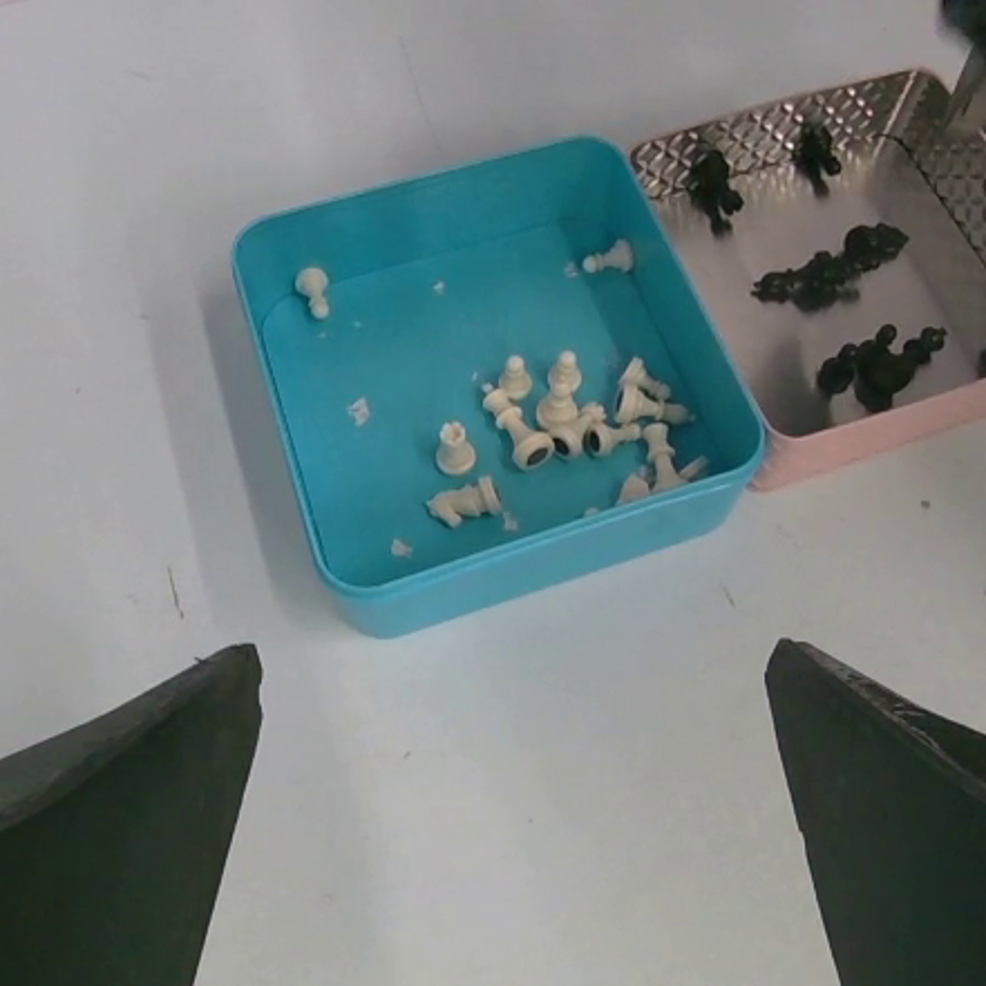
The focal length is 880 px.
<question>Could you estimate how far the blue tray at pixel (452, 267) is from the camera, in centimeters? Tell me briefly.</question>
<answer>Roughly 43.6 cm from the viewpoint.</answer>
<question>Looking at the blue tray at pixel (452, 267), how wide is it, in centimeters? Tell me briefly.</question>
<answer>Looks like 19.6 cm.</answer>
